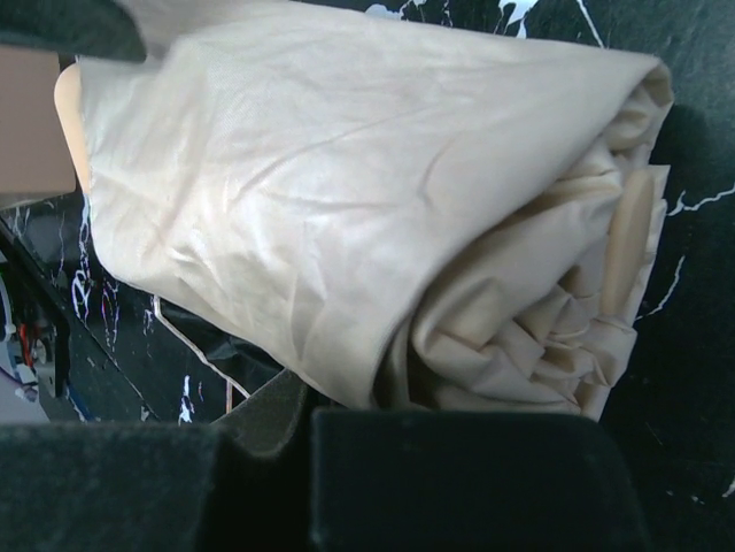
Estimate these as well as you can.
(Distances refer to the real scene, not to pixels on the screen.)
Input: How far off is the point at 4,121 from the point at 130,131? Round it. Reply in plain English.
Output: The real-world distance between the point at 130,131 and the point at 4,121 is approximately 24cm.
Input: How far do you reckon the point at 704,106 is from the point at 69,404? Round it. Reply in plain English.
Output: In the real scene, the point at 704,106 and the point at 69,404 are separated by 41cm, point to point.
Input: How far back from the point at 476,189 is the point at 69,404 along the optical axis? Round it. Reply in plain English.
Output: The depth offset of the point at 69,404 relative to the point at 476,189 is 30cm.
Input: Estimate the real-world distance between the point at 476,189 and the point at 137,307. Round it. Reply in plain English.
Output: In the real scene, the point at 476,189 and the point at 137,307 are separated by 24cm, point to point.
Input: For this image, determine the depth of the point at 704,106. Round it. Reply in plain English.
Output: From where the picture was taken, the point at 704,106 is about 9cm away.
